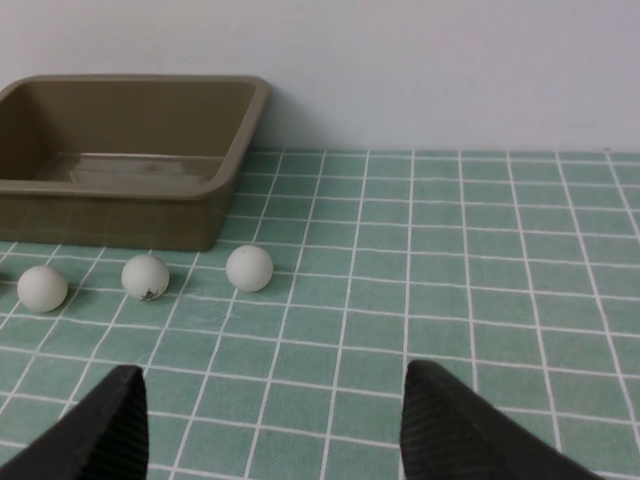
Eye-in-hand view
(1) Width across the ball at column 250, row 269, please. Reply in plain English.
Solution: The estimated width of the ball at column 250, row 269 is 40 millimetres.
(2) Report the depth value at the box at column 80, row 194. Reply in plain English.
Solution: The photo places the box at column 80, row 194 at a depth of 511 millimetres.
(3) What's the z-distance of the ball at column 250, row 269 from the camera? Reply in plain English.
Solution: The camera is separated from the ball at column 250, row 269 by 500 millimetres.
